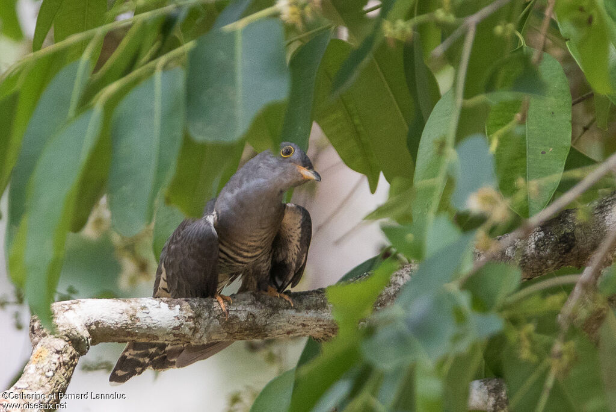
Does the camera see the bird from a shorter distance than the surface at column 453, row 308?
no
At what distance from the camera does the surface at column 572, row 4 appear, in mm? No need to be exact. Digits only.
586
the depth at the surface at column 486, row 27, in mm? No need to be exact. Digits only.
616
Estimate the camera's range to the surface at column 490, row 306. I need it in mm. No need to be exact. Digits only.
496
